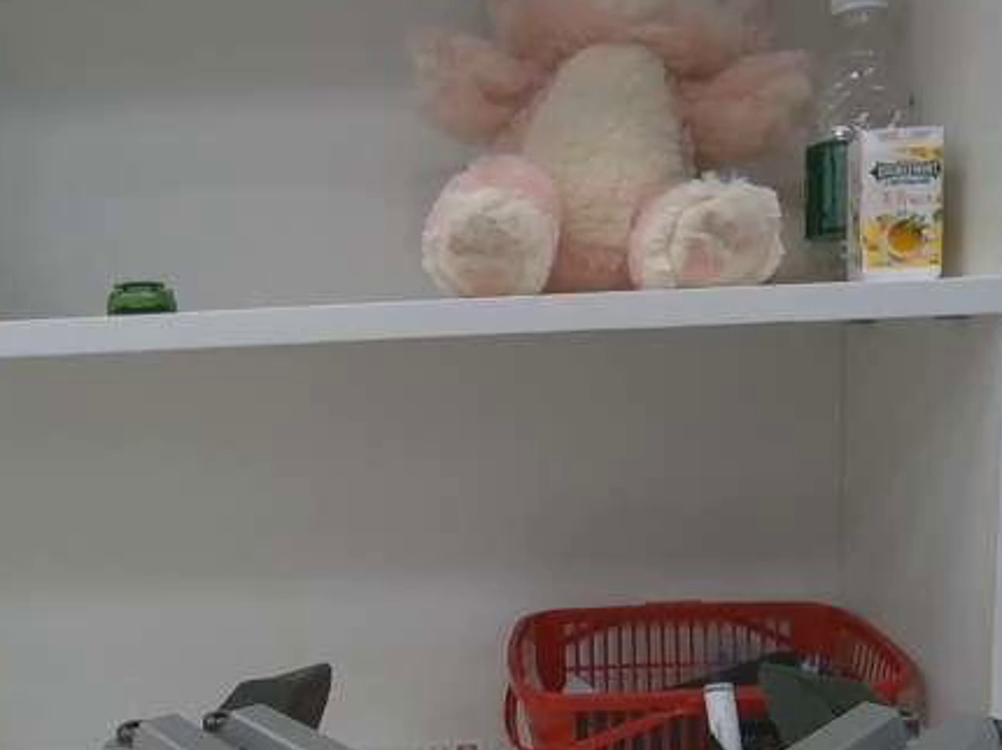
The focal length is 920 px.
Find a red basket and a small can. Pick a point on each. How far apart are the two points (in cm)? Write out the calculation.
Red basket: pixel (632, 655), depth: about 71.2 cm
Small can: pixel (136, 296), depth: about 54.7 cm
Gap across the image: about 40.4 cm
Depth gap = 71.2 - 54.7 = 16.5 cm
Distance = sqrt(gap across the image^2 + depth gap^2) = sqrt(40.4^2 + 16.5^2) = 43.6 cm
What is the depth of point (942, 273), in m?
0.509
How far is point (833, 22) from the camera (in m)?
0.547
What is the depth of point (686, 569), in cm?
71.5
